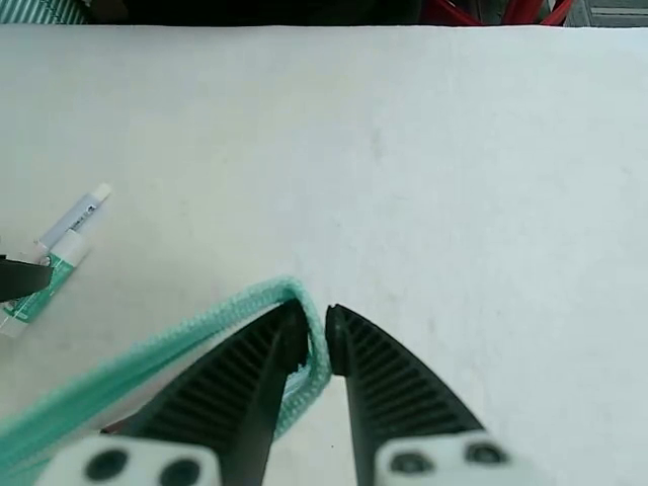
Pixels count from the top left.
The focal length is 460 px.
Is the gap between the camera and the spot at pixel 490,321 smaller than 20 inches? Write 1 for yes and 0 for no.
1
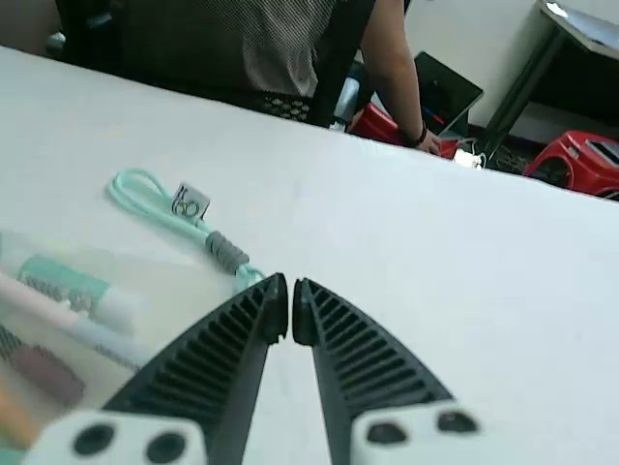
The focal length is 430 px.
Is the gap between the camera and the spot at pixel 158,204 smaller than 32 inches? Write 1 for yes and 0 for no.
1
